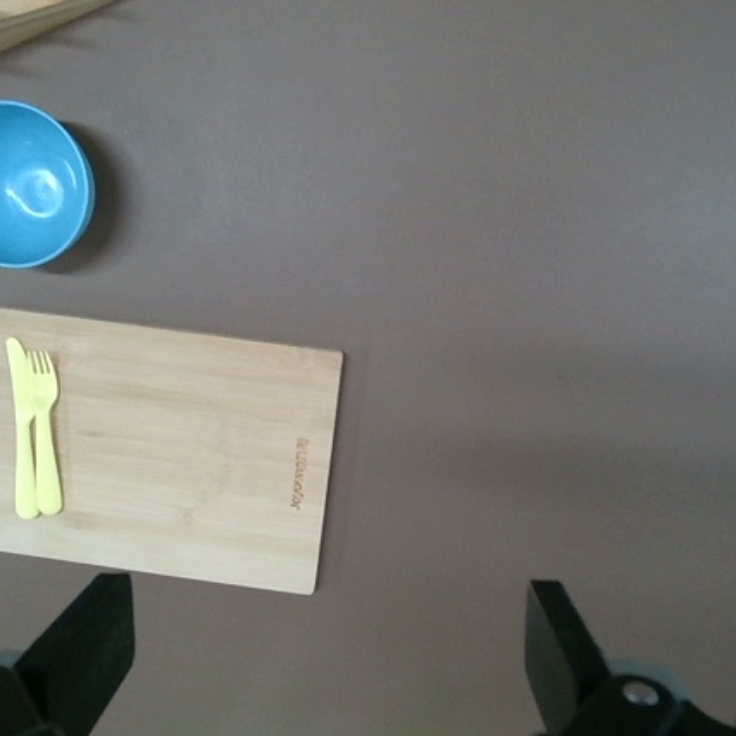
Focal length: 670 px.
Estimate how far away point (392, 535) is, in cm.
64.4
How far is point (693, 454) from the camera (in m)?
0.624
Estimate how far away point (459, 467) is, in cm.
63.2
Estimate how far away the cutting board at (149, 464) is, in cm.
65.9
